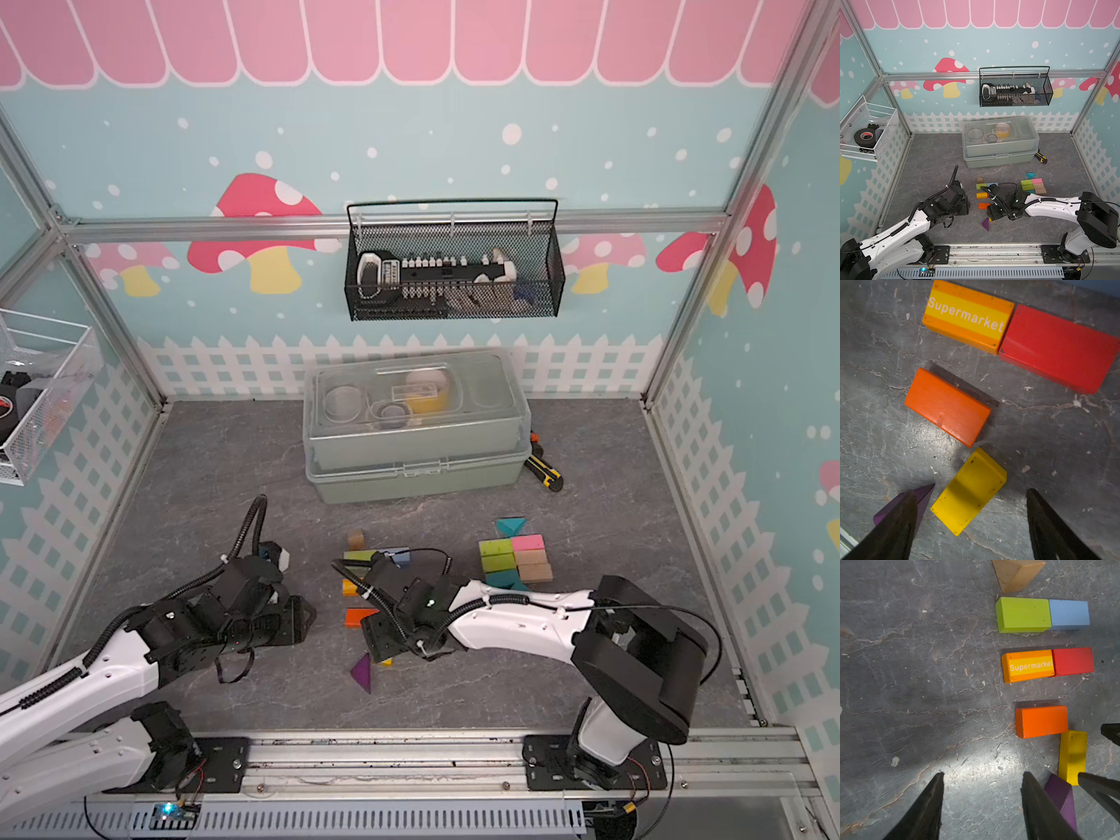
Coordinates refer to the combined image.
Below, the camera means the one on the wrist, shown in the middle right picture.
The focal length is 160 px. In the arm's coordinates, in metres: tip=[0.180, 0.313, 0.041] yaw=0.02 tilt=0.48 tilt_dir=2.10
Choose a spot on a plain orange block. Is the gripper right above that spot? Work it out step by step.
Plain orange block: at (947, 407)
Going straight down, the gripper lands at: (976, 491)
Error right in the picture ≈ -0.020 m
Error up in the picture ≈ 0.055 m
Picture right, in the arm's axes = (cos(yaw), sin(yaw)) = (cos(0.02), sin(0.02)) = (1.000, 0.020)
Picture up, in the arm's axes = (-sin(yaw), cos(yaw)) = (-0.020, 1.000)
Move = error right × picture right + error up × picture up = -0.020 × (1.000, 0.020) + 0.055 × (-0.020, 1.000) = (-0.021, 0.055) m
Target = tip + move = (0.180, 0.313) + (-0.021, 0.055) = (0.159, 0.368) m
Length of the move = √((-0.021)² + 0.055²) = 0.059 m
Lined up (within 0.02 m)? 0.059 ≥ 0.02, so no
